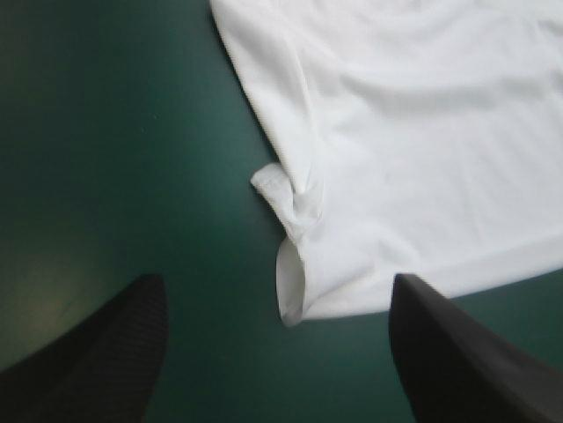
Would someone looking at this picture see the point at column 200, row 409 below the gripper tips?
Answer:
Yes
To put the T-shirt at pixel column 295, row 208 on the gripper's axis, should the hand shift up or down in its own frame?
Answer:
Down
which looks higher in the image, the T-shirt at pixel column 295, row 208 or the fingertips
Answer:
The T-shirt at pixel column 295, row 208
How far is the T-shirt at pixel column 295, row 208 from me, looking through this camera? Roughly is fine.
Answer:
30 centimeters
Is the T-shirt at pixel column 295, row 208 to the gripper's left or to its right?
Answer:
Right
